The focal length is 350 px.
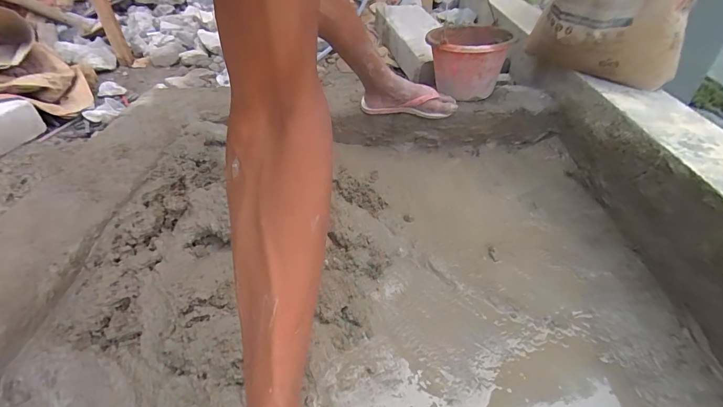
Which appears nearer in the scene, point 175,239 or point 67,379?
point 67,379

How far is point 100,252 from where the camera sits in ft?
2.042

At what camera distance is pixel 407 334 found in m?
0.583

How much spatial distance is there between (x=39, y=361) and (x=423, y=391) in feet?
1.780

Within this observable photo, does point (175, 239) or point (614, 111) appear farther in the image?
point (614, 111)

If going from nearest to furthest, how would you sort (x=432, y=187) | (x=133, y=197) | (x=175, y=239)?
(x=175, y=239) → (x=133, y=197) → (x=432, y=187)

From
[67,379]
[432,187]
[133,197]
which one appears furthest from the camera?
[432,187]

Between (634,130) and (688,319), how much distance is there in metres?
0.341

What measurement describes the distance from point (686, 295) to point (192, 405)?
0.772m

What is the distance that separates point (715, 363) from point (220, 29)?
2.494 feet

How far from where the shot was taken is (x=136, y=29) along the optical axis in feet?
4.914

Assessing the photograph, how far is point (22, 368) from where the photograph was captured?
1.573ft

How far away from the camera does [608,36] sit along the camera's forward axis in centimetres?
75.6

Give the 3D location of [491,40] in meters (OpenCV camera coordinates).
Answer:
(0.351, -0.442, 0.951)

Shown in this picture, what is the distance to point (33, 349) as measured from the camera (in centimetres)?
49.7

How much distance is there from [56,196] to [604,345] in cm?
103.7

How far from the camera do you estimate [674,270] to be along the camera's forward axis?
23.48 inches

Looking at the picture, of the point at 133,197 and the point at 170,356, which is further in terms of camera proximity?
the point at 133,197

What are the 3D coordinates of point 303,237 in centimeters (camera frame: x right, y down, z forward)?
(-3.9, 2.3, 23.5)

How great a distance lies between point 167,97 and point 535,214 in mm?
1045

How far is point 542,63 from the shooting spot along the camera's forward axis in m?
0.959

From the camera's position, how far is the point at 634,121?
67.2 cm

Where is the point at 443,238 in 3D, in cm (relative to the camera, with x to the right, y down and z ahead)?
(17.2, 7.4, 73.6)
